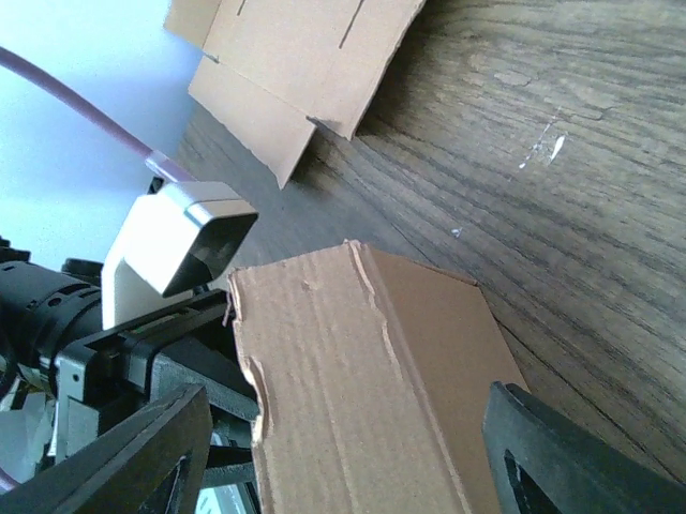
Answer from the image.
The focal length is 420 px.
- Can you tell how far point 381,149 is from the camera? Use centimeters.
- Point 381,149 appears at a camera distance of 28.7 cm.
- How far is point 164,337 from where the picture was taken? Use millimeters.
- Point 164,337 lies at roughly 172 mm from the camera.
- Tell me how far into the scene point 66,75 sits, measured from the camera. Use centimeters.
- In this image, the depth of point 66,75 is roughly 54.8 cm.
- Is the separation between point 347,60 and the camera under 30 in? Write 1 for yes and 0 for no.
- 1
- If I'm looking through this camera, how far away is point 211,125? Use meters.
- Point 211,125 appears at a camera distance of 0.523 m.
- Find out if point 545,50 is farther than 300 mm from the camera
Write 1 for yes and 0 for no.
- 0
